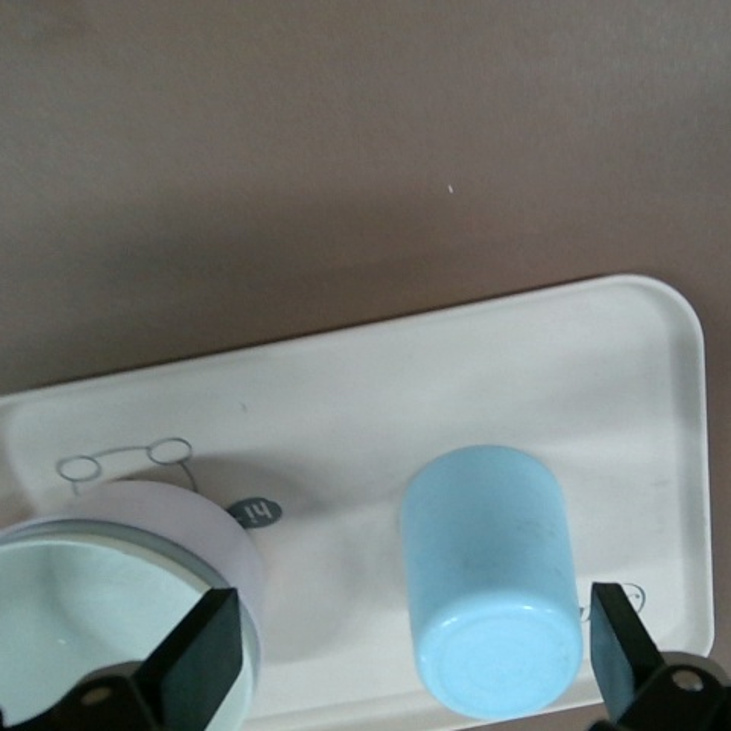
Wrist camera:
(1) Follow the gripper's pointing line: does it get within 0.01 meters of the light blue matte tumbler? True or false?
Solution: false
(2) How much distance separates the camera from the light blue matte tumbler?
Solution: 0.196 meters
